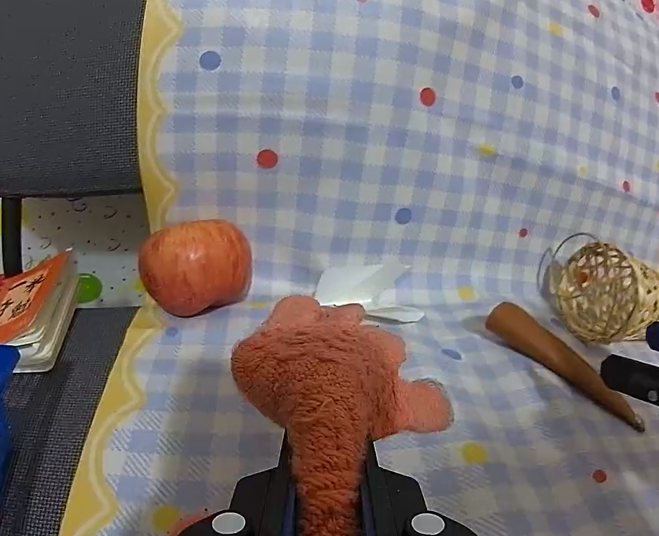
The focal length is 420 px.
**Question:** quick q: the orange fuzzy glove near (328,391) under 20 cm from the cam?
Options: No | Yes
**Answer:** Yes

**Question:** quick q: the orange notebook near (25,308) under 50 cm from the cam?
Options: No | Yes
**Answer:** Yes

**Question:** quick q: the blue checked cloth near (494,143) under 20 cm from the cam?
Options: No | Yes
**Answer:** No

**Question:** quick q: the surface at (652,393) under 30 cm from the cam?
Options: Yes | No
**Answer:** Yes

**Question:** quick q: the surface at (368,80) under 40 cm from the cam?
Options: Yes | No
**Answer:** Yes

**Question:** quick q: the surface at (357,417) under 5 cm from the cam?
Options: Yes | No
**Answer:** No

